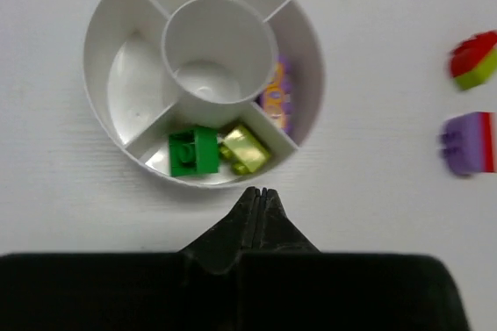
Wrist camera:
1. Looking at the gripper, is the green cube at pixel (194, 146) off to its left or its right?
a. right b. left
b
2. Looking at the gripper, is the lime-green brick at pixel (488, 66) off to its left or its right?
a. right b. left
a
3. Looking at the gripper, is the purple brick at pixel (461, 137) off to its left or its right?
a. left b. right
b
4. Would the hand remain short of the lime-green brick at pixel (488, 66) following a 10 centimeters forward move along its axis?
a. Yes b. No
a
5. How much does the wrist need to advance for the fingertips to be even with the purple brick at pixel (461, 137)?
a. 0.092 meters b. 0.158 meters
b
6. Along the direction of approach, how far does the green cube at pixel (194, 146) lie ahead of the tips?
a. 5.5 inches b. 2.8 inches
b
